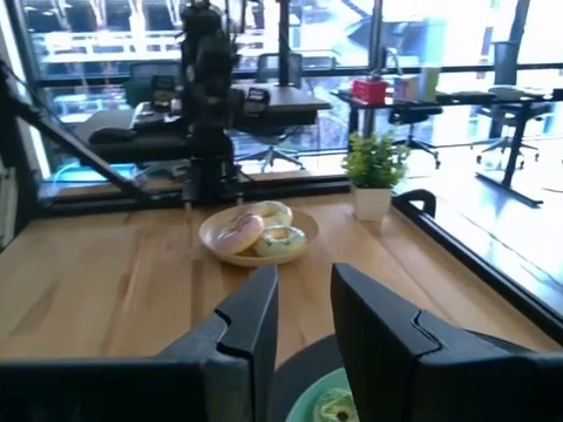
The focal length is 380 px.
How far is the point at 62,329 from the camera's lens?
45.2cm

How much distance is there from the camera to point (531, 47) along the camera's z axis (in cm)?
390.3

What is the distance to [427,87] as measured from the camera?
252.5cm

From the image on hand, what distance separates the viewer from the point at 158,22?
3181 mm

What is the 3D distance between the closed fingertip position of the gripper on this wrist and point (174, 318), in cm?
40.8

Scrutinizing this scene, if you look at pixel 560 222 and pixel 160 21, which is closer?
pixel 560 222

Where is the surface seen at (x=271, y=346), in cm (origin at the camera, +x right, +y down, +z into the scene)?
(-0.2, 3.0, 8.4)

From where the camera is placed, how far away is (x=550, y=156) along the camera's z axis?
391.4 centimetres

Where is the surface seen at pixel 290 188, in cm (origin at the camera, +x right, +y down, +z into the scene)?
(1.9, -5.1, 85.1)

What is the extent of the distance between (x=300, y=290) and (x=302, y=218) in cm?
17.4

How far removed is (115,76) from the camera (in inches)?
128.54

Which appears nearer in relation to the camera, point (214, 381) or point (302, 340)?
point (214, 381)

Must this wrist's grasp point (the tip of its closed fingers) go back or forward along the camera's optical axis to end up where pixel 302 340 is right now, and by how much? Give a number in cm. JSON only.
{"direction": "forward", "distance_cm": 33.1}

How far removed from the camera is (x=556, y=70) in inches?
159.41

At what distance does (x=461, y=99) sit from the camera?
2.601m

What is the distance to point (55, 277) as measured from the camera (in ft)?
1.819

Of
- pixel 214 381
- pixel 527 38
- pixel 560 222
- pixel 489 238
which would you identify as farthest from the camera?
pixel 527 38

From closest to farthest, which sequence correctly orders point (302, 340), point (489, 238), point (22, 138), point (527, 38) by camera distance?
point (302, 340)
point (22, 138)
point (489, 238)
point (527, 38)

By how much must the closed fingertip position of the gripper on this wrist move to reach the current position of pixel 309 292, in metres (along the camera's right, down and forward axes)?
(0.029, 0.094, 0.417)

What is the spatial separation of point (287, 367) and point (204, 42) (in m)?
0.461

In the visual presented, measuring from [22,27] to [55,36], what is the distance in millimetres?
251

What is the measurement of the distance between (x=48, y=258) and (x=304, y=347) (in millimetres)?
444

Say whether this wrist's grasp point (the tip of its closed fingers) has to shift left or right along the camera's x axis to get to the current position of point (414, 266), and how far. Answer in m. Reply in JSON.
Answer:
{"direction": "right", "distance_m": 0.195}

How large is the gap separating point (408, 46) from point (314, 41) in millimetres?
900

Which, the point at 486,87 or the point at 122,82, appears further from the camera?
the point at 122,82

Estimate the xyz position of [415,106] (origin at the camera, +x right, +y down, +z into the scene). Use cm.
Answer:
(88.3, -69.1, 252.1)

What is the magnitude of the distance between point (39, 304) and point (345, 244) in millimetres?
462
